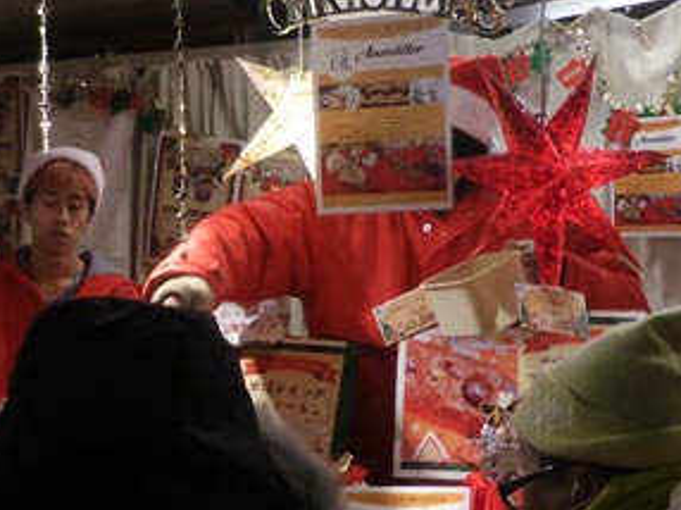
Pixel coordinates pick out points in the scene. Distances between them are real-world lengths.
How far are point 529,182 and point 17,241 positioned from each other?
7.86ft

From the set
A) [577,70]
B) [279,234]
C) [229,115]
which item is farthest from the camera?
[229,115]

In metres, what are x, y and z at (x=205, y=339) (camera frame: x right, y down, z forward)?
(-0.14, 0.09, 1.31)

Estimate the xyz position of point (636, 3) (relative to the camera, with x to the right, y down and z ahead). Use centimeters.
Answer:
(95, -80, 412)

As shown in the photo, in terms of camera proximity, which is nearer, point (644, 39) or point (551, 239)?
point (551, 239)

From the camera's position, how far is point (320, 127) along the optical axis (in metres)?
2.66

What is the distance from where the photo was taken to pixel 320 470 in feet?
4.53

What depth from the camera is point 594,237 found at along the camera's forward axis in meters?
2.80

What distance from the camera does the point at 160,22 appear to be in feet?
16.7

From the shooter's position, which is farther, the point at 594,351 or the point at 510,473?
the point at 510,473

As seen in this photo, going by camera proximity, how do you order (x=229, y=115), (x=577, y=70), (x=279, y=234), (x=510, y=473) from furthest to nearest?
(x=229, y=115) > (x=577, y=70) > (x=279, y=234) > (x=510, y=473)

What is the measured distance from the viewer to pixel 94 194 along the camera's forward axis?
3185 mm

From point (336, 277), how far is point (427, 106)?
56cm

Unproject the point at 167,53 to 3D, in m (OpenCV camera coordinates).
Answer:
(-0.69, -0.80, 4.93)

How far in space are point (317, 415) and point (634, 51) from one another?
2043 millimetres

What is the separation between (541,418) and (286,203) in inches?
58.6

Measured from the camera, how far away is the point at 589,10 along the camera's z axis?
4.15 meters

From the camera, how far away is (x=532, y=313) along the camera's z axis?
261cm

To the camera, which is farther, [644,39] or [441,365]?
[644,39]

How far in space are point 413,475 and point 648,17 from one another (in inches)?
82.6

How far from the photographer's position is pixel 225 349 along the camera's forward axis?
52.1 inches

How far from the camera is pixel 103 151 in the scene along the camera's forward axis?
4.64 m

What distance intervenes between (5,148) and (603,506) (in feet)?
11.7
